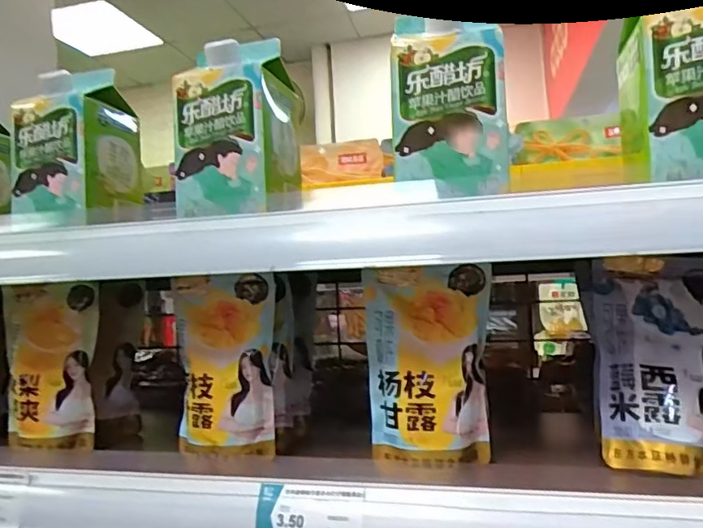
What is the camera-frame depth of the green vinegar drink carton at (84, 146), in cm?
46.6
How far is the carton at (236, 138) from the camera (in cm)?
41.2
